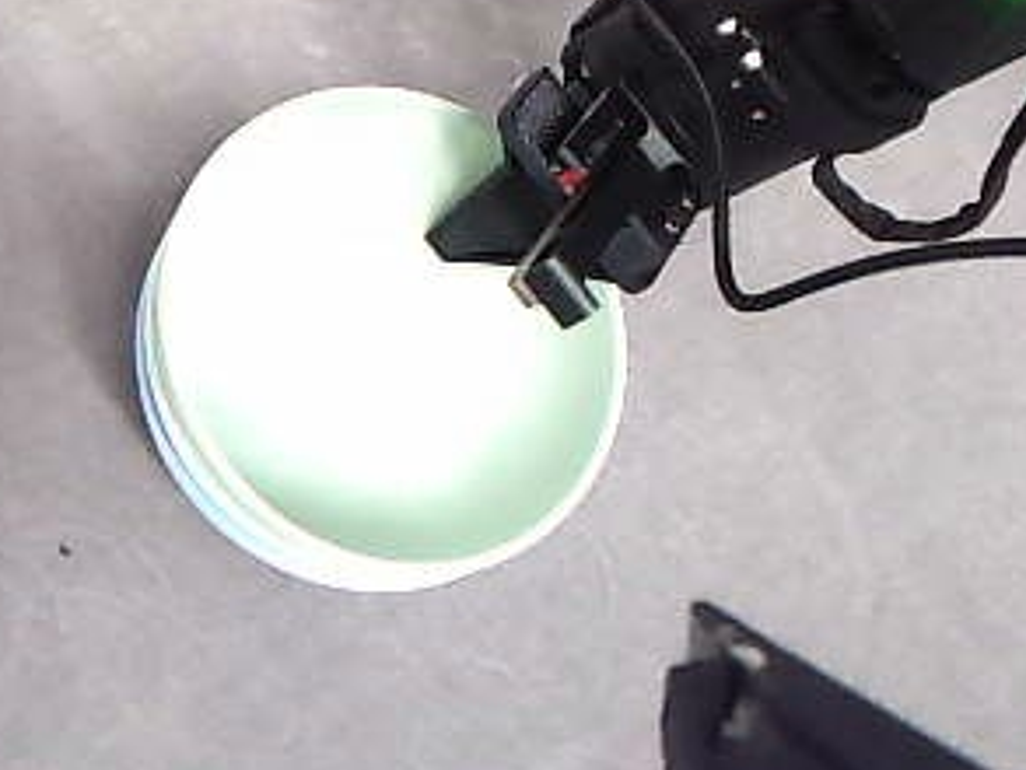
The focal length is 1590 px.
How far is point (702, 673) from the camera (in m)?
0.12
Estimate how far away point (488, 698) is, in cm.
48.3
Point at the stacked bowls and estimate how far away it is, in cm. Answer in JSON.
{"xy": [372, 358], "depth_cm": 46.0}
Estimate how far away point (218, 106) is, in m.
0.55
